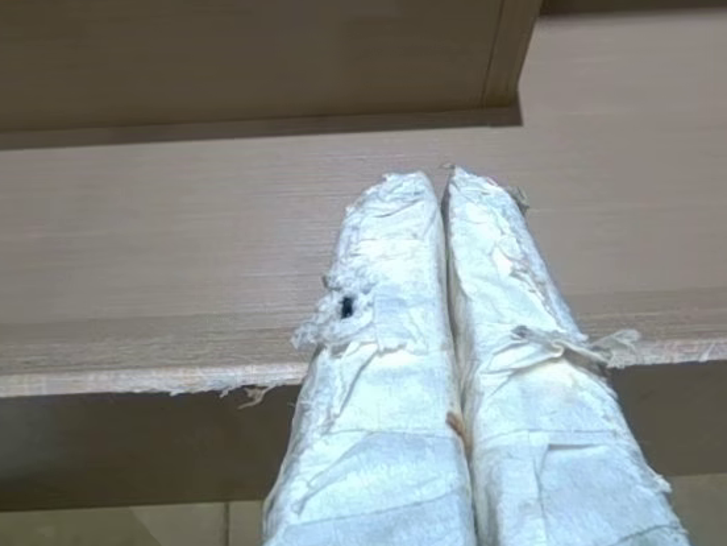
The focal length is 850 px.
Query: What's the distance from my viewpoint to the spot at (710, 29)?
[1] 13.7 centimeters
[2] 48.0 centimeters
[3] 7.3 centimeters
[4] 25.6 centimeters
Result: [2]
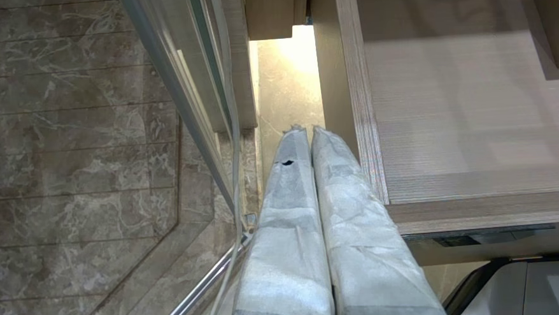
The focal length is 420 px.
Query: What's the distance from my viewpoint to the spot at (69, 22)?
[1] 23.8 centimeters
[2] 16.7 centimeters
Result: [1]
